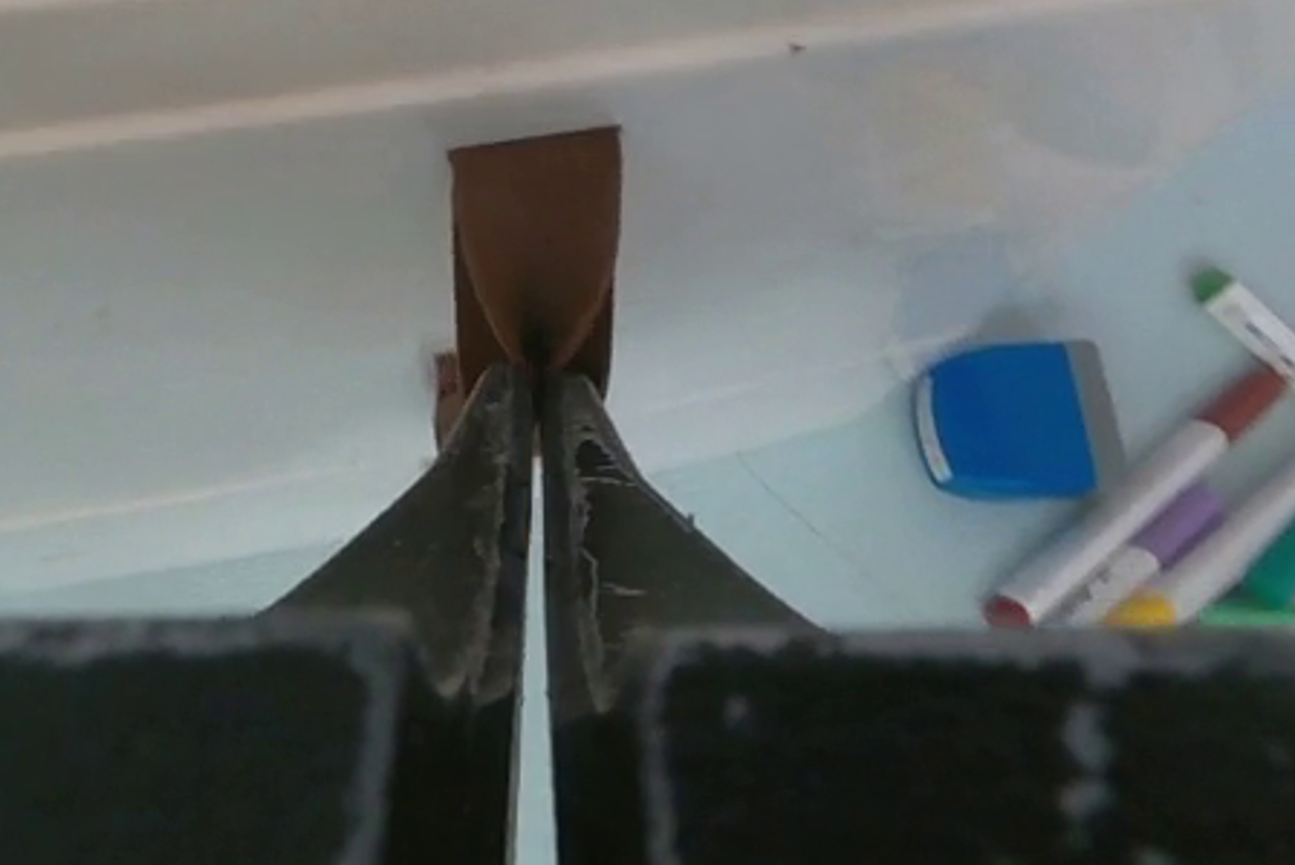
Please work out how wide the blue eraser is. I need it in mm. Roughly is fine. Roughly 56 mm.
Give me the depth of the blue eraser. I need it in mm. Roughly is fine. Roughly 348 mm.
